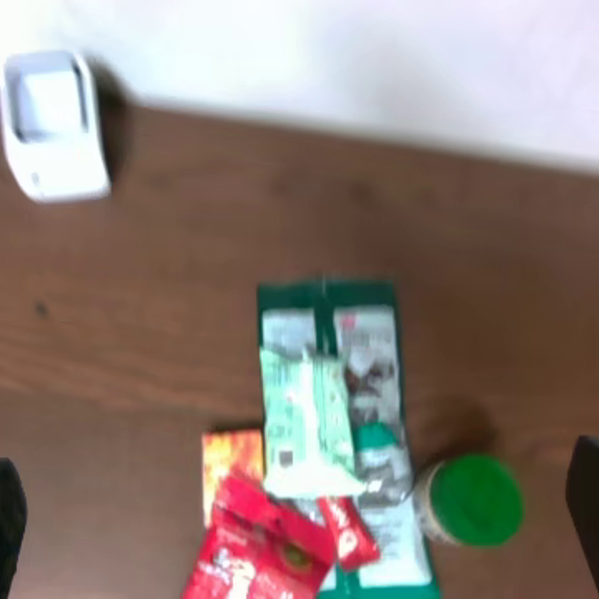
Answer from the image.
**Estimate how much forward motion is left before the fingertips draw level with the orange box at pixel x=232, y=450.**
29.3cm

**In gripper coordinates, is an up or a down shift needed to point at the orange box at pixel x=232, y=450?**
Down

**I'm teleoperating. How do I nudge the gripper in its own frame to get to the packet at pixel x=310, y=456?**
Right by 2.2cm, down by 23.5cm, forward by 28.1cm

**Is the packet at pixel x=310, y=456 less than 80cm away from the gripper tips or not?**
Yep

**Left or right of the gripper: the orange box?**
Left

